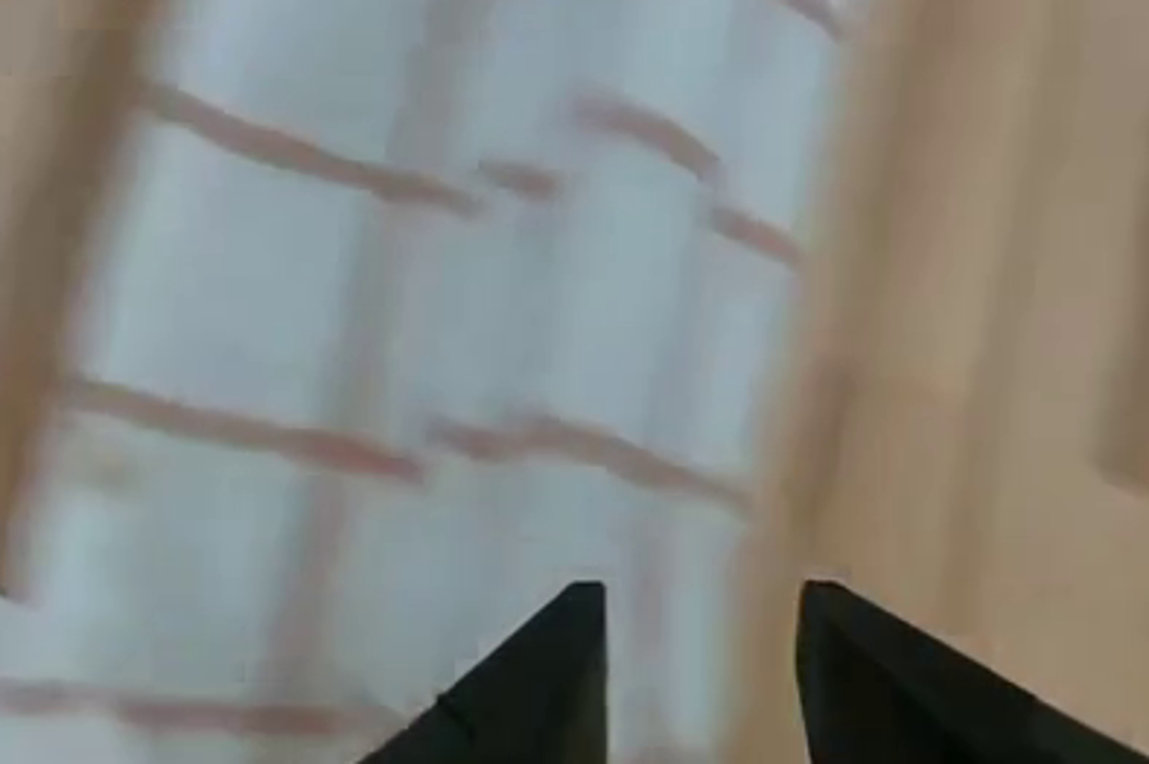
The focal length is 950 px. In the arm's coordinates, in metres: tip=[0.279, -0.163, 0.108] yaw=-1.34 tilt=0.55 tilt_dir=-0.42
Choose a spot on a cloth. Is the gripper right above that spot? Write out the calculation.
Cloth: pixel (421, 357)
Going straight down, the gripper lands at: (501, 592)
Offset right in the picture: about -0.019 m
Offset up in the picture: about 0.054 m
Picture right, in the arm's axes = (cos(yaw), sin(yaw)) = (cos(-1.34), sin(-1.34)) = (0.229, -0.973)
Picture up, in the arm's axes = (-sin(yaw), cos(yaw)) = (0.973, 0.229)
Move = offset right * picture right + offset up * picture up = -0.019 * (0.229, -0.973) + 0.054 * (0.973, 0.229) = (0.048, 0.031) m
Goal = tip + move = (0.279, -0.163) + (0.048, 0.031) = (0.327, -0.132) m
Distance to move = sqrt(0.048^2 + 0.031^2) = 0.057 m
Lined up (within 0.02 m)? 0.057 >= 0.02, so no
